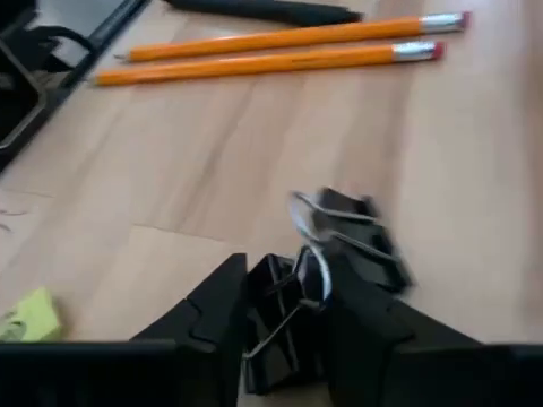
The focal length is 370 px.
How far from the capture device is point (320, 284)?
8.9 centimetres

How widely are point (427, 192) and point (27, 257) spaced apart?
0.152 meters

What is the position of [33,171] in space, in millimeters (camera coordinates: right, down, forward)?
(-116, -16, 168)

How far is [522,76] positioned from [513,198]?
61 mm

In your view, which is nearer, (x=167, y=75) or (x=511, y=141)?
(x=511, y=141)

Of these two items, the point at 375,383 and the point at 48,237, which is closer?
the point at 375,383

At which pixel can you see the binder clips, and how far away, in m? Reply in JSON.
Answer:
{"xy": [345, 244], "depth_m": 0.105}

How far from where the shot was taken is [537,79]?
149 millimetres

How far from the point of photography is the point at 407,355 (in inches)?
2.10

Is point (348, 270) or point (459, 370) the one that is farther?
point (348, 270)

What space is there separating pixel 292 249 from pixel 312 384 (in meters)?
0.041

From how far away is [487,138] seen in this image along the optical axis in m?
0.136

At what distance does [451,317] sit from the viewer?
0.337 ft

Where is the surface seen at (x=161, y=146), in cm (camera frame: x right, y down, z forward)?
(-5.0, -2.6, 16.3)

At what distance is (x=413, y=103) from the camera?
6.00 inches

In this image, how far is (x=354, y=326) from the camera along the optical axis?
6.9 centimetres

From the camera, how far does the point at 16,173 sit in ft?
0.556

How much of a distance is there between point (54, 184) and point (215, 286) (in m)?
0.122
